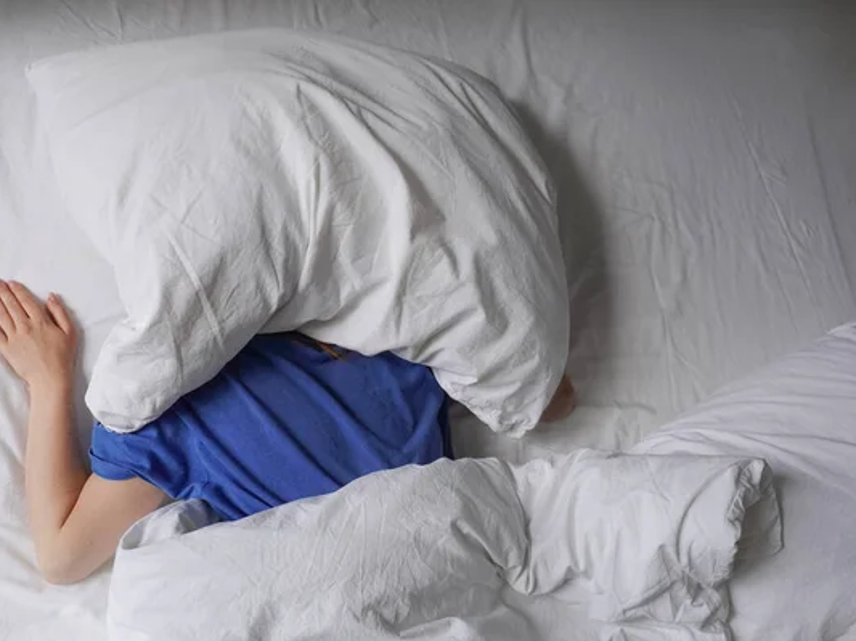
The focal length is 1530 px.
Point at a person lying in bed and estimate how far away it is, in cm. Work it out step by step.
Location: (209, 434)
Opposite edges: (26, 449), (570, 405)
Span in pixels = √((570 - 26)² + (449 - 405)²) = 546 px
Physical span ≈ 63.1 cm
Depth = focal length × physical span / span in pixels = 1530 × 63.1 / 546 = 176.8 cm
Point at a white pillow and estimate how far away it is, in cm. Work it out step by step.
Location: (309, 214)
Opposite edges: (53, 146), (564, 286)
Span in pixels = √((564 - 53)² + (286 - 146)²) = 530 px
Physical span ≈ 59.5 cm
Depth = focal length × physical span / span in pixels = 1530 × 59.5 / 530 = 171.8 cm
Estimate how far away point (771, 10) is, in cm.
231.0
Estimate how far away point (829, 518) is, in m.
1.729
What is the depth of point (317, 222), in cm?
168.0
